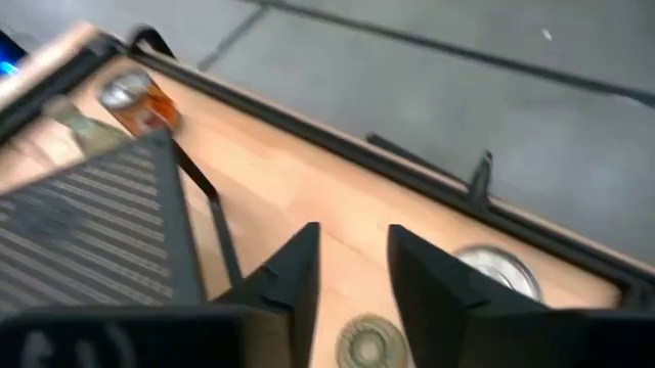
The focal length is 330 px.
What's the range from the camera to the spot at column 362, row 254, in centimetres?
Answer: The depth is 37.7 centimetres.
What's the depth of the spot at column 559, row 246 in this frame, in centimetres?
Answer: Roughly 33.3 centimetres from the viewpoint.
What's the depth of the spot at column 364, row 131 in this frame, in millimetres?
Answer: That's 1486 millimetres.
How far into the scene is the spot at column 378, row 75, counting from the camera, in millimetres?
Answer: 1651 millimetres, roughly.
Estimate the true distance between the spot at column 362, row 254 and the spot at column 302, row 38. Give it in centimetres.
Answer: 176.7 centimetres or so.
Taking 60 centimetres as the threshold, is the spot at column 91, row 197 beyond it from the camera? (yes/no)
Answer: No.
